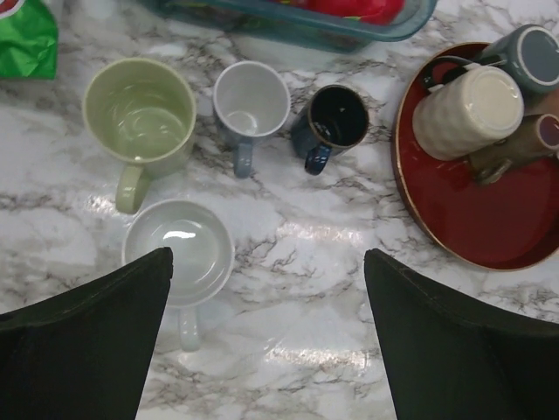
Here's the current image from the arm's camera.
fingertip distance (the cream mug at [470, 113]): 316 mm.
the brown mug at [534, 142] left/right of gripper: Right.
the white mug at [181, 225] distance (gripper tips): 222 mm.
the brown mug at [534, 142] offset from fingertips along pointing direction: 222 mm.
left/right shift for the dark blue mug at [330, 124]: 62 mm to the right.
